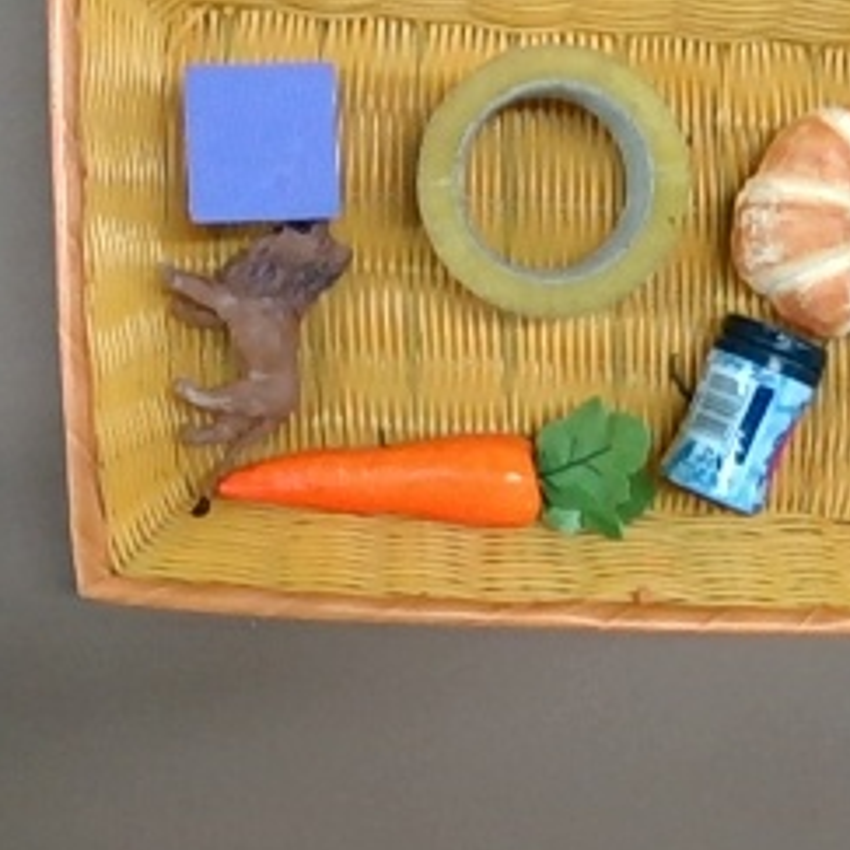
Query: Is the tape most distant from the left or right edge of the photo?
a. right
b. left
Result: b.
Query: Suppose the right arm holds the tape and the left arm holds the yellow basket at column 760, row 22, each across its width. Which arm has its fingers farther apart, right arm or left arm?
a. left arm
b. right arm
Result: a.
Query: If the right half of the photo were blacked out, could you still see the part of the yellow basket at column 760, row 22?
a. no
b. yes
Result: a.
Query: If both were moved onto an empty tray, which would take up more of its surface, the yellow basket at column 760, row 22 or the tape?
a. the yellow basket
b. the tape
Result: a.
